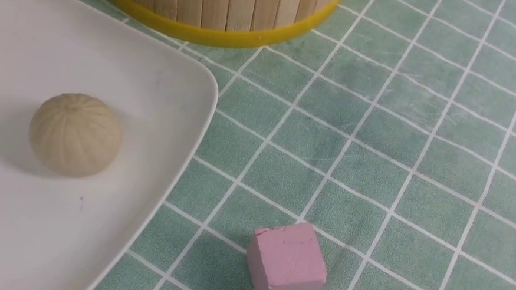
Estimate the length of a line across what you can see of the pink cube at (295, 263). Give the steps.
Actual span: about 4.2 cm
Opposite edges: (249, 270), (323, 259)
Apparent span = sqrt((323 - 249)^2 + (270 - 259)^2) = 75 px
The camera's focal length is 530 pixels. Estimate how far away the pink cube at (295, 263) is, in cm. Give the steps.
Depth = focal length * actual span / apparent span = 530 * 4.2 / 75 = 29.7 cm
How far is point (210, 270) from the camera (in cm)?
29.5
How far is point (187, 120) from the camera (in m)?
0.335
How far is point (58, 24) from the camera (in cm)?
36.8
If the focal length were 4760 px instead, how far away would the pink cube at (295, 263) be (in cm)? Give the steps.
Depth = focal length * actual span / apparent span = 4760 * 4.2 / 75 = 266.6 cm
